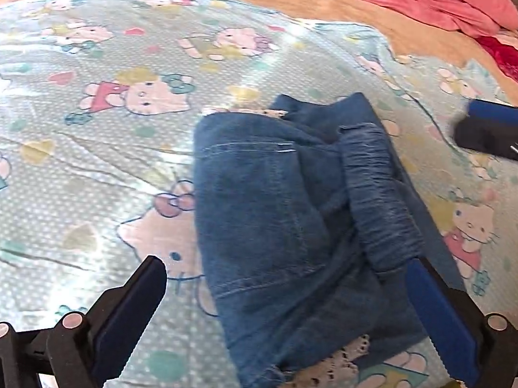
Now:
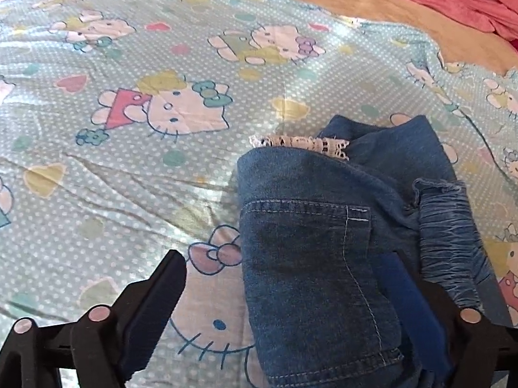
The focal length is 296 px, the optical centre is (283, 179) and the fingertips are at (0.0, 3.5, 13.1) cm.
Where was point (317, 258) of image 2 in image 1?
[252, 186]
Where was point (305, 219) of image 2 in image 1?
[241, 154]
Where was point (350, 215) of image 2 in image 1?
[278, 149]
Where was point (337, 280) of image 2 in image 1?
[268, 202]
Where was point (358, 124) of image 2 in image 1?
[301, 102]
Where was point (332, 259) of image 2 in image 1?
[264, 185]
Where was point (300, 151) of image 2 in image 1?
[241, 114]
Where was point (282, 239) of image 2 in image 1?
[223, 171]
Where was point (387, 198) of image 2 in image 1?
[312, 142]
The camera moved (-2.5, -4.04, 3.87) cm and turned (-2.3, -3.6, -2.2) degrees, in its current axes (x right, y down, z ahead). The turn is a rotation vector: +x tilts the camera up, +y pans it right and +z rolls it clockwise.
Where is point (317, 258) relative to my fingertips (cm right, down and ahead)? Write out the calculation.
In image 1: (252, 186)
Lens distortion: small
With the camera's turn undone = (252, 186) rotated by (2.3, 3.6, 2.2) degrees = (271, 173)
Parallax in y = 173 - 258 = -85 px
Pixels from centre = 173 - 179 = -6 px
Depth = (focal length * move down - pixels from centre * move ahead) / parallax = (296 * (-4.04) - (-6) * 3.87) / (-85) = (-1195.84 - (-23.22)) / (-85) = -1172.62 / (-85) = 13.8 cm
Right of the camera = (x - centre x) * depth / focal length = (317 - 283) * 13.8 / 296 = 1.6 cm
Down from the camera = (y - centre y) * depth / focal length = (258 - 179) * 13.8 / 296 = 3.7 cm
Offset = (right, down, depth) - fingertips = (1.6, 3.7, 13.8) - (0.0, 3.5, 13.1) = (1.6, 0.2, 0.7) cm
Between the fingers? maybe
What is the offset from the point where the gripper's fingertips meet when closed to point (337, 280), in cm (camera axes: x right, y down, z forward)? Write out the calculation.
In image 1: (268, 202)
Lens distortion: small
With the camera's turn undone = (268, 202) rotated by (2.3, 3.6, 2.2) degrees = (286, 190)
Parallax in y = 190 - 280 = -90 px
Pixels from centre = 190 - 179 = 11 px
Depth = (focal length * move down - pixels from centre * move ahead) / parallax = (296 * (-4.04) - 11 * 3.87) / (-90) = (-1195.84 - 42.57) / (-90) = -1238.41 / (-90) = 13.8 cm
Right of the camera: about 2.7 cm
Down from the camera: about 5.0 cm
Offset = (right, down, depth) - fingertips = (2.7, 5.0, 13.8) - (0.0, 3.5, 13.1) = (2.7, 1.5, 0.7) cm
Between the fingers? maybe
